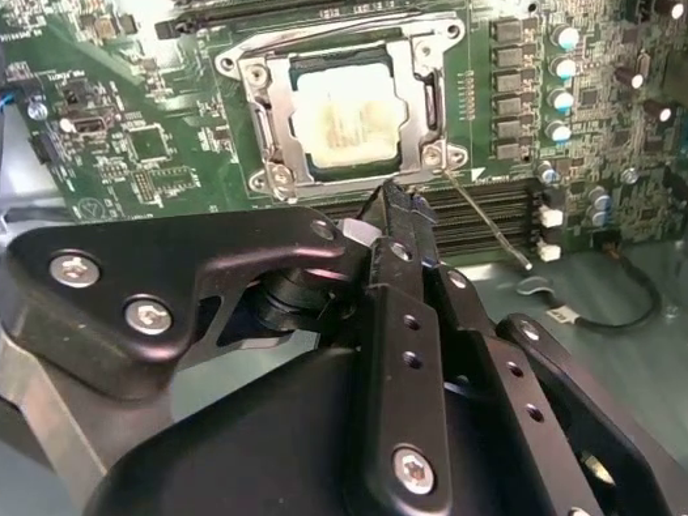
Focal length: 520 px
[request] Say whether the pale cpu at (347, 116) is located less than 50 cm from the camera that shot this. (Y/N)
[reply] Y
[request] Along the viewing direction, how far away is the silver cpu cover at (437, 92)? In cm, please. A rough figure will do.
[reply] around 22 cm
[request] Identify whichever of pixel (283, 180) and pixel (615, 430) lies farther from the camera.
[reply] pixel (283, 180)
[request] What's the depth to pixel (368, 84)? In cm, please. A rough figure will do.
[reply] around 21 cm
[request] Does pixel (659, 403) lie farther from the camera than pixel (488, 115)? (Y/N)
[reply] N
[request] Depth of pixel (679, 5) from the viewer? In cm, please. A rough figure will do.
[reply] around 19 cm
